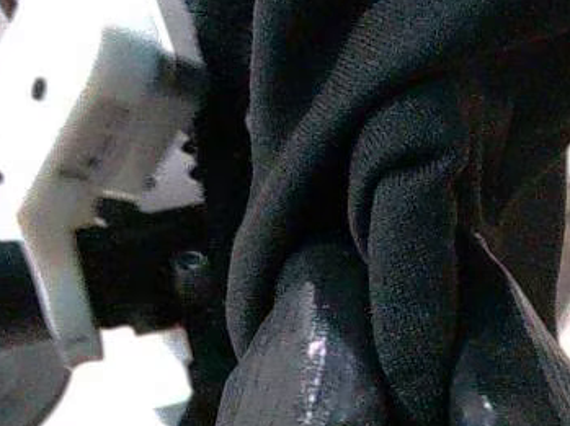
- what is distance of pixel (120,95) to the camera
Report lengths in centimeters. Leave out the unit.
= 12.3
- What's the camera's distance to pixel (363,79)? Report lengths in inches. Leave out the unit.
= 2.8
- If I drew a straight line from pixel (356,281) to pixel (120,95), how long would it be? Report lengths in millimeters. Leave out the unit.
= 70
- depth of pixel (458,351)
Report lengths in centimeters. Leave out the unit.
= 6.3
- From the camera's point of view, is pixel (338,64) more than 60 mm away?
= Yes
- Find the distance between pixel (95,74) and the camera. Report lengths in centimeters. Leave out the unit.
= 12.0
